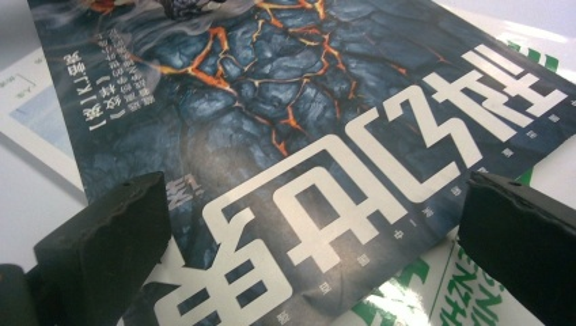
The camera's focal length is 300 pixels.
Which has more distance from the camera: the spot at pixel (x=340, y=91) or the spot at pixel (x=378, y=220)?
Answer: The spot at pixel (x=340, y=91)
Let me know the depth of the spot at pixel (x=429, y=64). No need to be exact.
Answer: 13 cm
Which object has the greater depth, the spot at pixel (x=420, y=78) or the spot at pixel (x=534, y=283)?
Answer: The spot at pixel (x=420, y=78)
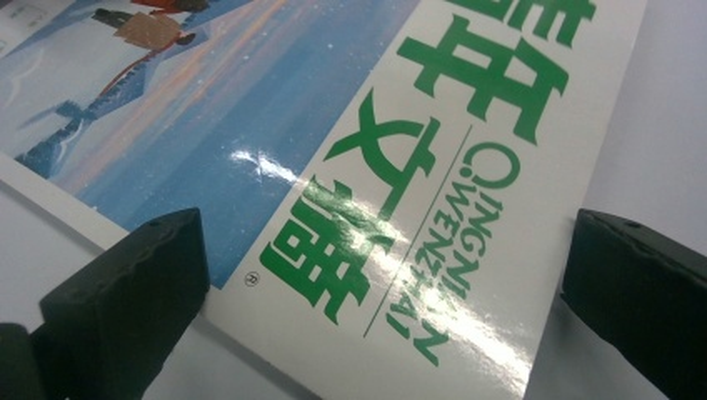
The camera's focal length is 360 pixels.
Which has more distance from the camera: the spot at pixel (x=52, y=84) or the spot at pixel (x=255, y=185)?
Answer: The spot at pixel (x=52, y=84)
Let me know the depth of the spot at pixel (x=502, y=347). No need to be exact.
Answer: 8 cm
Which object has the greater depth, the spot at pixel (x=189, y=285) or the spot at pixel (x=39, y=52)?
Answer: The spot at pixel (x=39, y=52)
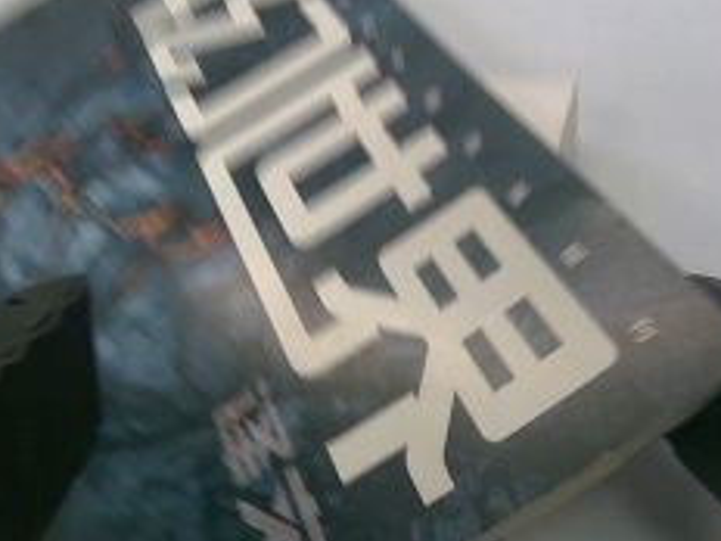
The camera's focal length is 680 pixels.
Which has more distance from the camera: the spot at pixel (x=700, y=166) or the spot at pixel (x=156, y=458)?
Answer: The spot at pixel (x=700, y=166)
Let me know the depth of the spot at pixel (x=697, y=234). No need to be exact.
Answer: 13 cm
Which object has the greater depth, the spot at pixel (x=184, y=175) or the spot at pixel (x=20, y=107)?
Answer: The spot at pixel (x=20, y=107)
